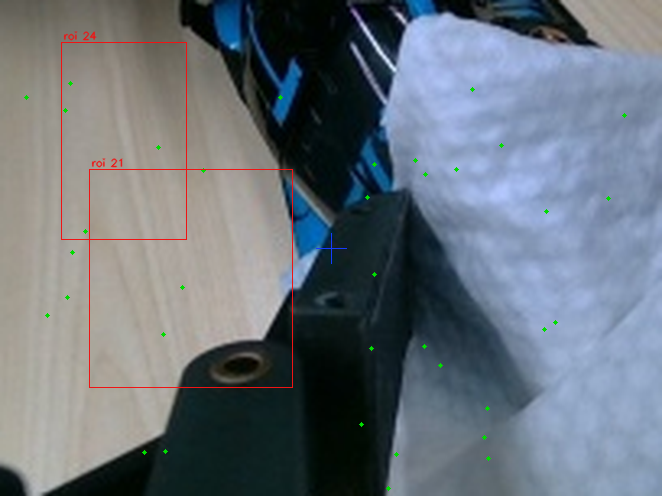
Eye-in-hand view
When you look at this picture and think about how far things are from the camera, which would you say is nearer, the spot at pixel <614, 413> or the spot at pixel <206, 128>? The spot at pixel <614, 413>.
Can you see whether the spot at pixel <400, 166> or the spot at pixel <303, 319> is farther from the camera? The spot at pixel <400, 166>.
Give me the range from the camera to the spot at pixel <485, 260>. 8.6 centimetres.
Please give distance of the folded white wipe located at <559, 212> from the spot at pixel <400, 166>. 2.5 centimetres.
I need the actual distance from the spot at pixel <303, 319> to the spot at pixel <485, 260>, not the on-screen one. 2.7 centimetres.
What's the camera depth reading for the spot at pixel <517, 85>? 8.0 centimetres.
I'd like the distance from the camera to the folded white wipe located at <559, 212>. 8.0 centimetres.
